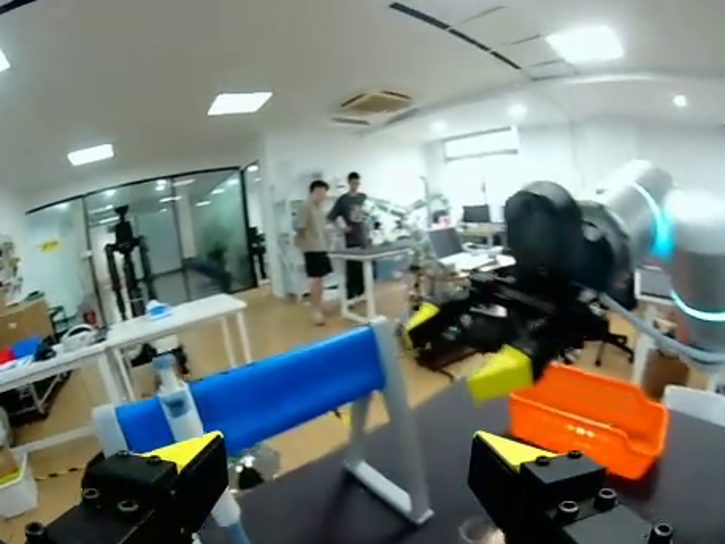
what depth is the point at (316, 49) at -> 2.4 m
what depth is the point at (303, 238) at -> 3.6 m
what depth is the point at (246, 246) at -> 5.9 m
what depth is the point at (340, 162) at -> 5.2 m
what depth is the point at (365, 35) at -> 2.2 m
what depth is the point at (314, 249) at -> 3.6 m
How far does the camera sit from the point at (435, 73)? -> 3.1 m
